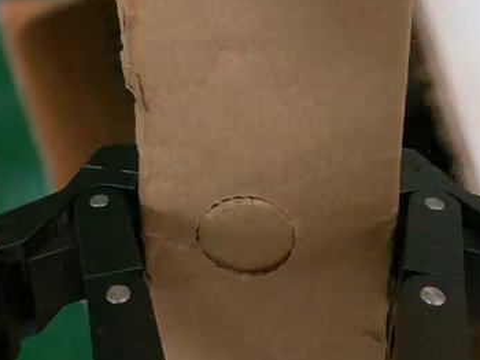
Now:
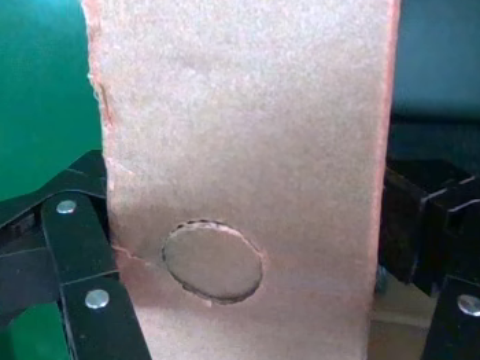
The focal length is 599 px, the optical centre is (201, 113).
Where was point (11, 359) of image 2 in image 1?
out of view
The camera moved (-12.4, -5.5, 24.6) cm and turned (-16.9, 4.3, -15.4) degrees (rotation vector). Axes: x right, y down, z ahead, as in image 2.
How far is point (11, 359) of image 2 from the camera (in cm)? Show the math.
Match in image 1: out of view, so can't triangulate
Estimated depth ≈ 155.4 cm
